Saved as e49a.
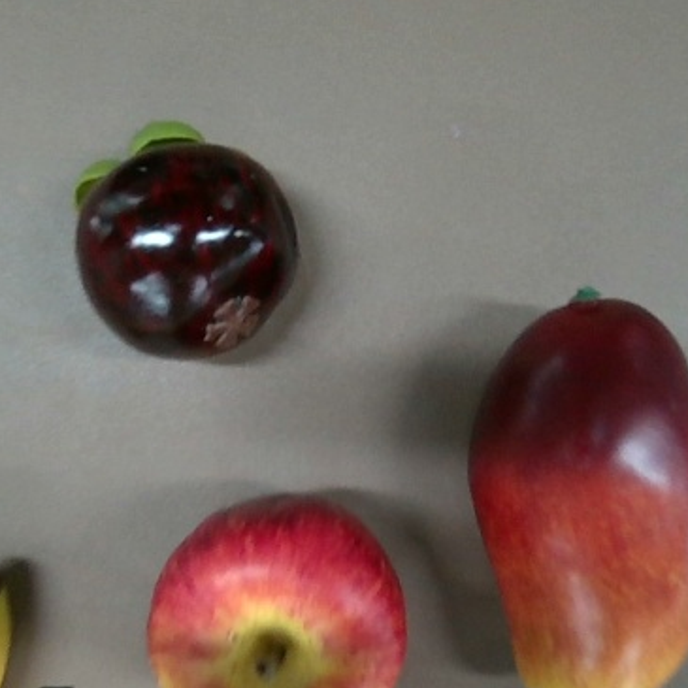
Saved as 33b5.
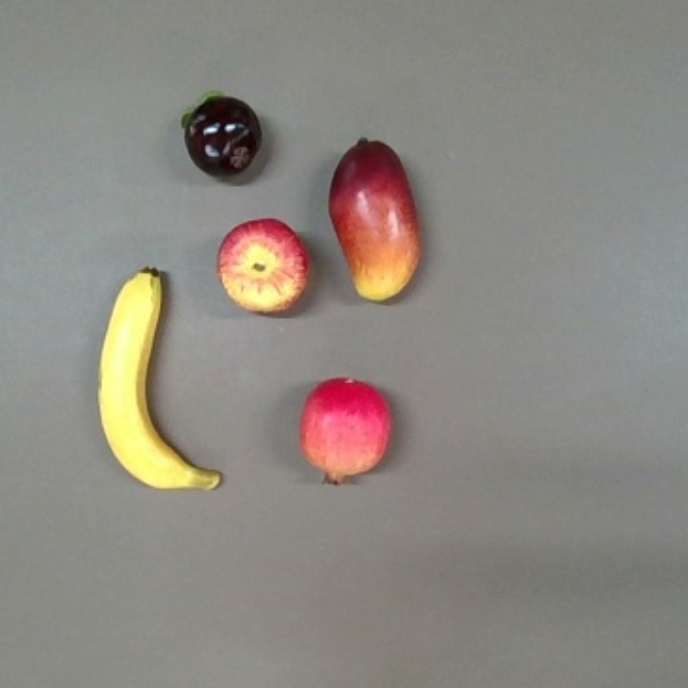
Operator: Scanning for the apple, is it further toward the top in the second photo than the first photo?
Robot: Yes.
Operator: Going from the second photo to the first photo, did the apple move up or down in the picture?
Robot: Down.
